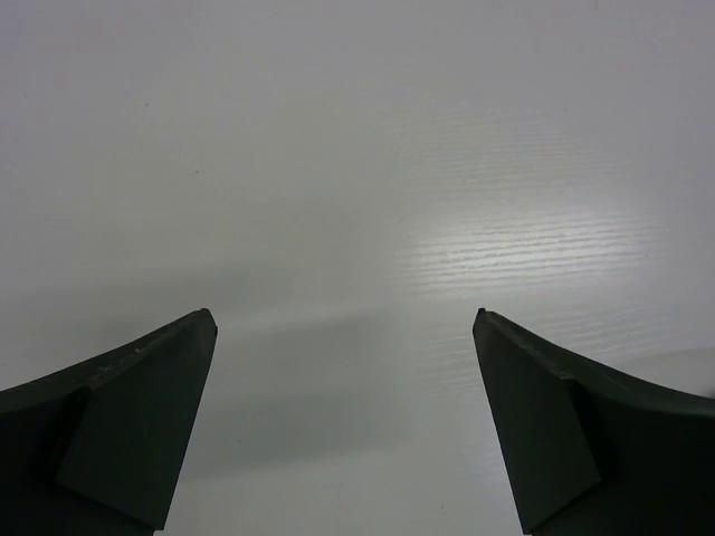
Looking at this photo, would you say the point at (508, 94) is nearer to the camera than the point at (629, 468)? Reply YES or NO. NO
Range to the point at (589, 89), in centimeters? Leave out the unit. 26.5
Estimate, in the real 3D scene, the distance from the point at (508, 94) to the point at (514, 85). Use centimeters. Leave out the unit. 0.7
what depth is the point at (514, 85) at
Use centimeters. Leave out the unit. 26.4
